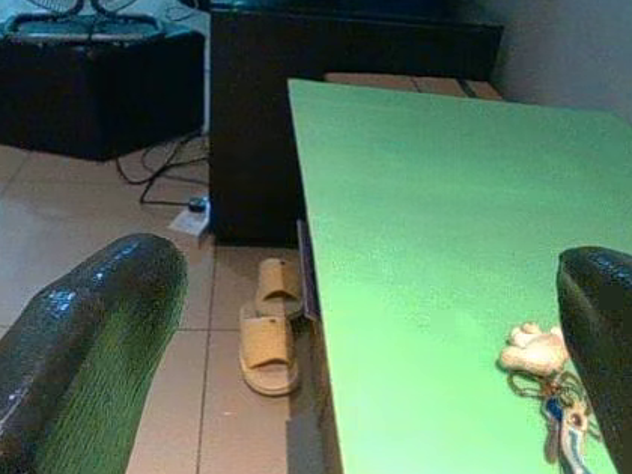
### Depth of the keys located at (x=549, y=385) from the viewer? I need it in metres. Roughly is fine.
It's 0.39 metres away.

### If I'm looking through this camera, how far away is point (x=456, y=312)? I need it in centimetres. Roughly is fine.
About 44 centimetres.

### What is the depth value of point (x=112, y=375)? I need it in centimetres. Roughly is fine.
That's 8 centimetres.

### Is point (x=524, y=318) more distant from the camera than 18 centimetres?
yes

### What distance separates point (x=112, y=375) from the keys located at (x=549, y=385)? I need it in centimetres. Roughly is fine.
About 36 centimetres apart.

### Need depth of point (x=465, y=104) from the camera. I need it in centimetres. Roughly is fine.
Its depth is about 81 centimetres.

